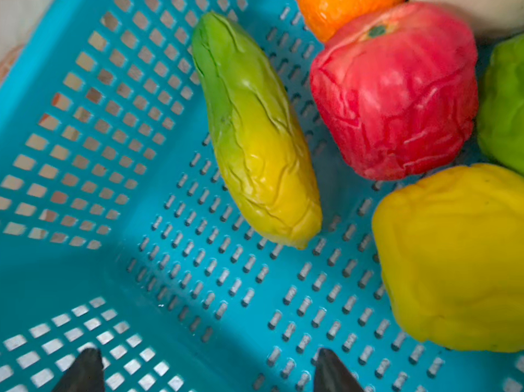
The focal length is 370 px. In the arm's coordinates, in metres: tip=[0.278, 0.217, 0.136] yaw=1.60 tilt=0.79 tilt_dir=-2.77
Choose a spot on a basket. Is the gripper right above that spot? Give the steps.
Basket: at (84, 239)
Going straight down, the gripper lands at: (276, 311)
Gap right in the image ≈ -0.108 m
Gap up in the image ≈ 0.037 m
Image right, in the arm's axes = (cos(yaw), sin(yaw)) = (cos(1.60), sin(1.60)) = (-0.029, 1.000)
Image up, in the arm's axes = (-sin(yaw), cos(yaw)) = (-1.000, -0.029)
Move = gap right · image right + gap up · image up = -0.108 · (-0.029, 1.000) + 0.037 · (-1.000, -0.029) = (-0.034, -0.109) m
New position = tip + move = (0.278, 0.217) + (-0.034, -0.109) = (0.244, 0.108) m
Distance to move = √((-0.034)² + (-0.109)²) = 0.114 m
Lined up (within 0.02 m)? 0.114 ≥ 0.02, so no
